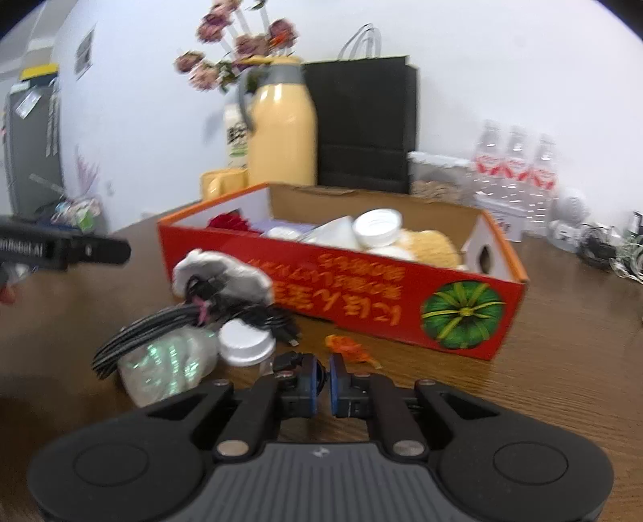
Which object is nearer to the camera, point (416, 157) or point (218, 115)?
point (416, 157)

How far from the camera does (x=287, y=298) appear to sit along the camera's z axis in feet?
0.807

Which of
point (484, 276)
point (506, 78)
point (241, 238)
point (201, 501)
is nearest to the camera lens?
point (201, 501)

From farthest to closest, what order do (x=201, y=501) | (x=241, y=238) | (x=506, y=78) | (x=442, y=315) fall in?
(x=506, y=78)
(x=241, y=238)
(x=442, y=315)
(x=201, y=501)

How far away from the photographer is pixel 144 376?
14.1 cm

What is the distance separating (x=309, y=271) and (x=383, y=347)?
0.081 meters

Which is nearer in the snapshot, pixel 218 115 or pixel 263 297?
pixel 263 297

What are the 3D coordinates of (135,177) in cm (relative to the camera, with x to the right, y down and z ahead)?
(-90.4, -54.3, 116.2)

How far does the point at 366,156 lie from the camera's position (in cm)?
56.6

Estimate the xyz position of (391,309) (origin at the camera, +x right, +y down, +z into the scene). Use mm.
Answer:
(50, 14, 214)

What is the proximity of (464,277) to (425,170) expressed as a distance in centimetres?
40.3

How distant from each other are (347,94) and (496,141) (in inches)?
13.09

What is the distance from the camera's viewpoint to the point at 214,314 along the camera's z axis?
207mm

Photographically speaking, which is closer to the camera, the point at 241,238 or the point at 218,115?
the point at 241,238

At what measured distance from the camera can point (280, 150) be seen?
0.506 m

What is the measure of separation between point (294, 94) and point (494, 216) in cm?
43.4

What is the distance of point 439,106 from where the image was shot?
53.8 centimetres

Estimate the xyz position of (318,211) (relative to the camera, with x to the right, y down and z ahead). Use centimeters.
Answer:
(-0.7, -11.9, 44.4)

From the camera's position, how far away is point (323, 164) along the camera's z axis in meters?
0.621

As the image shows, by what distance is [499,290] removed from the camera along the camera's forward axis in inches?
6.89

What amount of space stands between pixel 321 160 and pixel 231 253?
0.462 meters

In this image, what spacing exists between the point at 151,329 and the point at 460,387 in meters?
0.201

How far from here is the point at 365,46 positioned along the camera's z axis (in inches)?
21.03
